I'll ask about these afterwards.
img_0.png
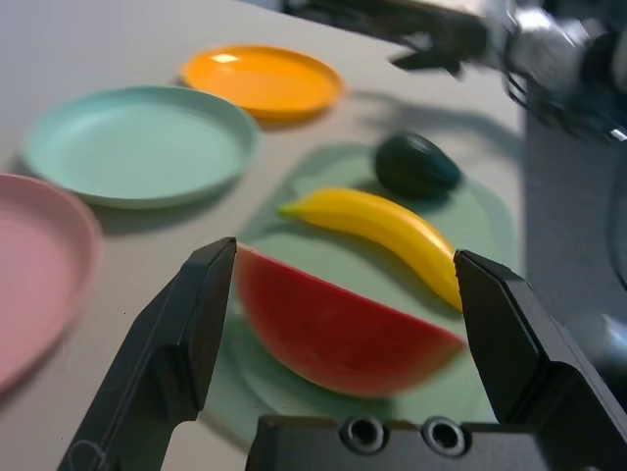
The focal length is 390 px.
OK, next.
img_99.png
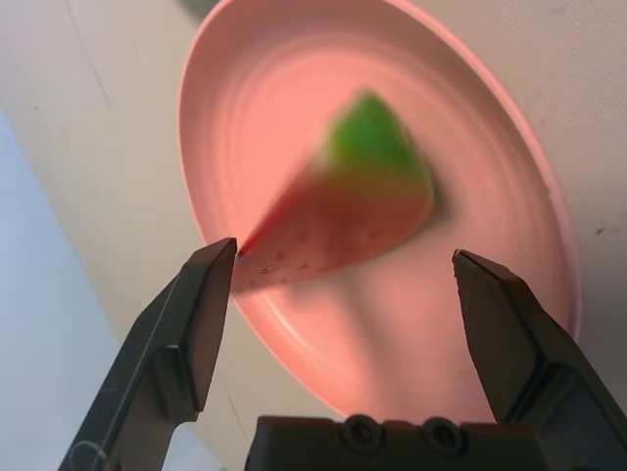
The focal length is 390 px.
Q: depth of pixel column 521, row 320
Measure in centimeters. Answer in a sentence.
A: Pixel column 521, row 320 appears at a camera distance of 8.6 centimetres.
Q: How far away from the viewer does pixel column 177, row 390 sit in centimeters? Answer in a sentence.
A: Measured from the camera, pixel column 177, row 390 is 8.4 centimetres away.
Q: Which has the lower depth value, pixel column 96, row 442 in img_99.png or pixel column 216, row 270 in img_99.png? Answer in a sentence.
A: When pixel column 96, row 442 in img_99.png and pixel column 216, row 270 in img_99.png are compared by distance to the camera, the closer is pixel column 96, row 442 in img_99.png.
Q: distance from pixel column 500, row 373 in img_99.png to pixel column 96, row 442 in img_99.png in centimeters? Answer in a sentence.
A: Measured in 3D, the distance from pixel column 500, row 373 in img_99.png to pixel column 96, row 442 in img_99.png is 8.6 centimetres.
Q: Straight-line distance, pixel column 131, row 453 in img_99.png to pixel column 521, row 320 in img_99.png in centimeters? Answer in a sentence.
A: From pixel column 131, row 453 in img_99.png to pixel column 521, row 320 in img_99.png it is 8.3 centimetres.
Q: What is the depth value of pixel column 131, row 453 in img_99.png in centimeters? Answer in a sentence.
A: Judging by eye, pixel column 131, row 453 in img_99.png is 6.7 centimetres from the camera.
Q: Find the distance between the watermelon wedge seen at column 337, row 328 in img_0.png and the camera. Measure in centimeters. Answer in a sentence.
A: The watermelon wedge seen at column 337, row 328 in img_0.png has a depth from the camera of 18.9 centimetres.
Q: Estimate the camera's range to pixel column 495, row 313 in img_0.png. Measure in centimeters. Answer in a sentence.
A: Pixel column 495, row 313 in img_0.png has a depth from the camera of 9.9 centimetres.
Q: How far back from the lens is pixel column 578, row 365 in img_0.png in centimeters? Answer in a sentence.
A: In camera coordinates, pixel column 578, row 365 in img_0.png has a depth of 7.6 centimetres.
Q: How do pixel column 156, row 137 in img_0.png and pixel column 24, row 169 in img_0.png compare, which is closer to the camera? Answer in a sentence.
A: For pixel column 156, row 137 in img_0.png versus pixel column 24, row 169 in img_0.png, closer to the camera is pixel column 24, row 169 in img_0.png.
